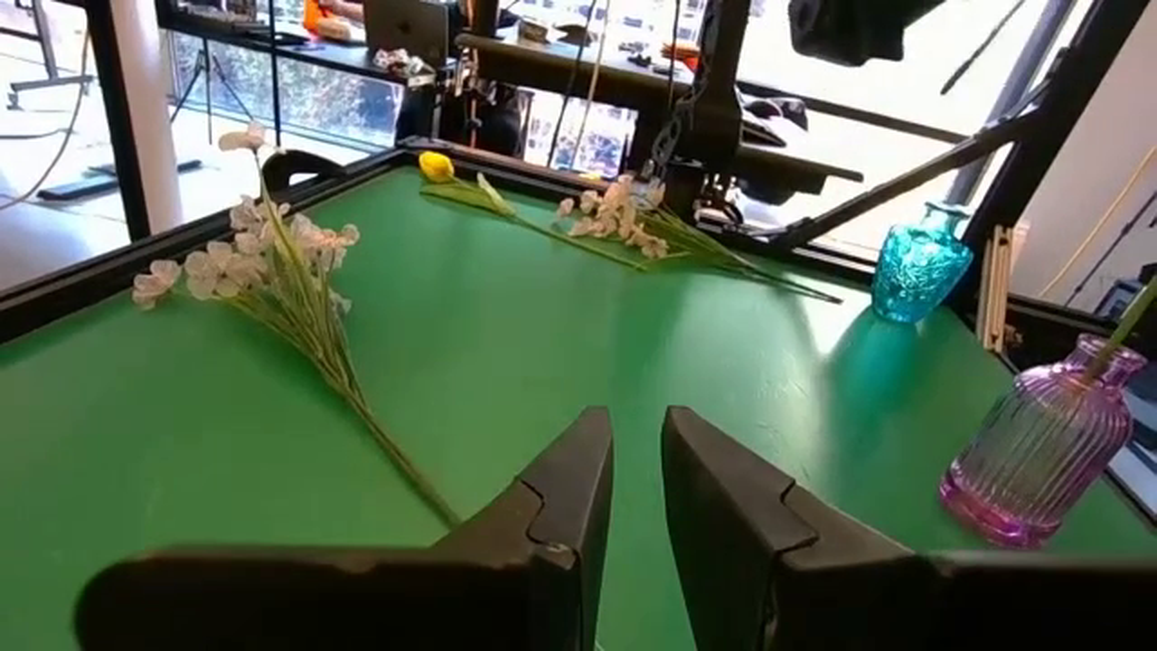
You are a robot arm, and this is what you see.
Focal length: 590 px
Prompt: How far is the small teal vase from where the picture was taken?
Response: About 63.0 cm from the camera.

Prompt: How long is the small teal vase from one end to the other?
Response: I'd guess 13.3 cm.

